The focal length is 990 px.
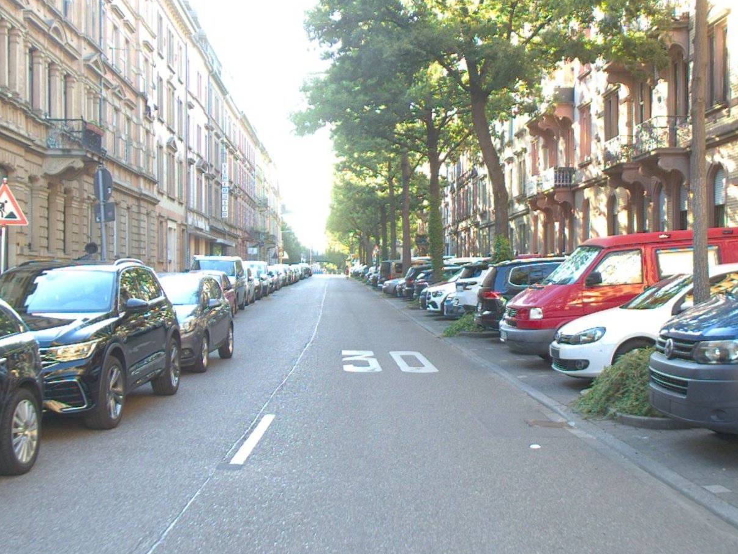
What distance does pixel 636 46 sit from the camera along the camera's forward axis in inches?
860

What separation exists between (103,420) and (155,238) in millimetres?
39997

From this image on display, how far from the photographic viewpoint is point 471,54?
2201 cm

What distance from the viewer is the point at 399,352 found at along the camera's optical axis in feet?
62.2

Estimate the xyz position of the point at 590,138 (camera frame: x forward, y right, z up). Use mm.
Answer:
(42219, 9443, 5647)

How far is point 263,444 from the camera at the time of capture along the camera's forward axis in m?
9.05

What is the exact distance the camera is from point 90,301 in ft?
41.6

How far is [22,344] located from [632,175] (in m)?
29.0

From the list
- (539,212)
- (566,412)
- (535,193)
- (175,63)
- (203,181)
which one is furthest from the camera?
(203,181)

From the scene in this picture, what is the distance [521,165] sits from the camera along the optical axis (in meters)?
57.6

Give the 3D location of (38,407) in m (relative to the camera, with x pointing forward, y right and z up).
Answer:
(7.94, -2.65, -1.00)

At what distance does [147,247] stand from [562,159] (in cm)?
2039

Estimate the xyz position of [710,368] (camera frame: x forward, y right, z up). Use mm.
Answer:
(7897, 2729, -697)

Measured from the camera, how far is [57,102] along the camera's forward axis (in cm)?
3226

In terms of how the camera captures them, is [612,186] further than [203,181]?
No

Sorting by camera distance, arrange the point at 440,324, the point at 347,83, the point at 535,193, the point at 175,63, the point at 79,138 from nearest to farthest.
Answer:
the point at 347,83 → the point at 440,324 → the point at 79,138 → the point at 535,193 → the point at 175,63

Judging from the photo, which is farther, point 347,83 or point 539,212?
point 539,212

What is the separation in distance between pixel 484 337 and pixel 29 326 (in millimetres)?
14980

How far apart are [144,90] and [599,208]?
21678mm

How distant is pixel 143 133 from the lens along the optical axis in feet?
151

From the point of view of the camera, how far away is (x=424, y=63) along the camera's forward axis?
78.5 feet

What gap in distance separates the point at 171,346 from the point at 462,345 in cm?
934

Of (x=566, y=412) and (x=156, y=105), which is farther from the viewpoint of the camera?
(x=156, y=105)
